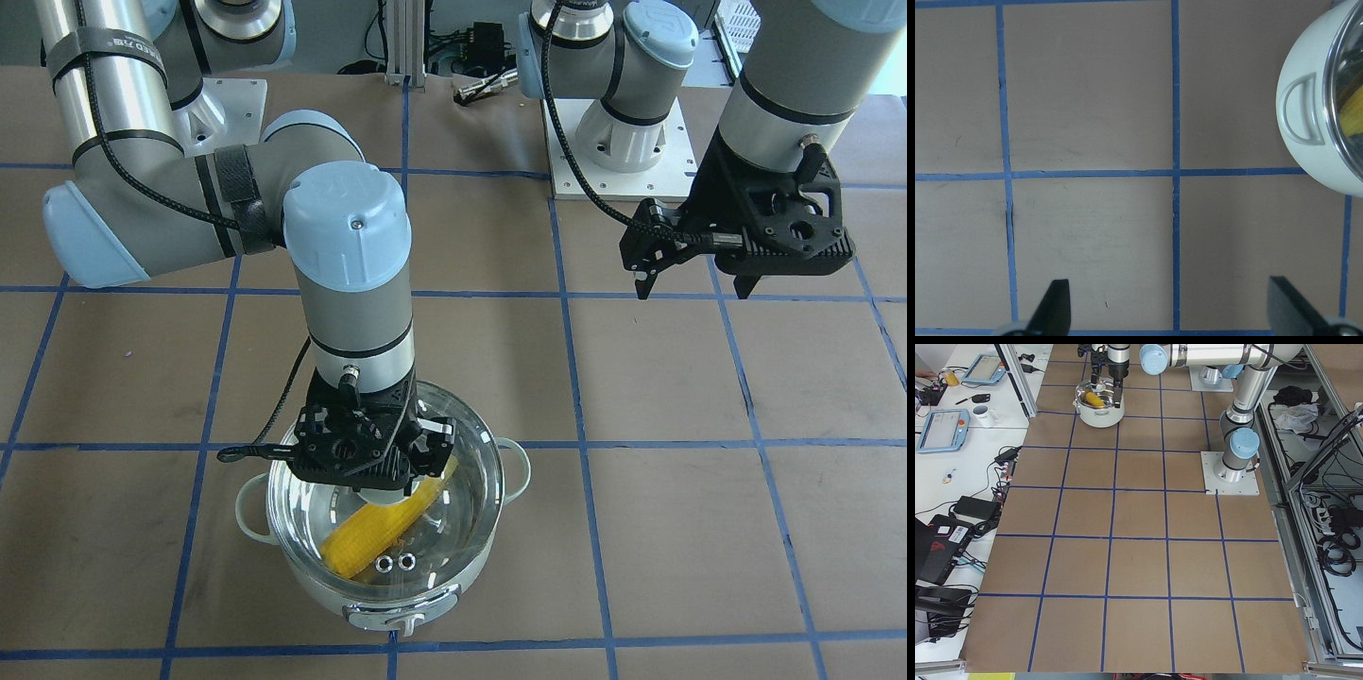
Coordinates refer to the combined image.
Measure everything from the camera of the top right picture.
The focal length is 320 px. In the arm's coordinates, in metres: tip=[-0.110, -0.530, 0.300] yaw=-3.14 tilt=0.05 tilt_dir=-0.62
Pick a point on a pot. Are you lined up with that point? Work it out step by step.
Pot: pixel (1314, 119)
Spot straight below the gripper: (1157, 193)
Error right in the image ≈ 0.153 m
Error up in the image ≈ 0.094 m
Image right, in the arm's axes = (cos(yaw), sin(yaw)) = (cos(-3.14), sin(-3.14)) = (-1.000, -0.002)
Image up, in the arm's axes = (-sin(yaw), cos(yaw)) = (0.002, -1.000)
Move = error right * image right + error up * image up = 0.153 * (-1.000, -0.002) + 0.094 * (0.002, -1.000) = (-0.153, -0.094) m
New position = tip + move = (-0.110, -0.530) + (-0.153, -0.094) = (-0.263, -0.624) m
Length of the move = sqrt((-0.153)^2 + (-0.094)^2) = 0.180 m
Lined up (within 0.02 m)? 0.180 >= 0.02, so no
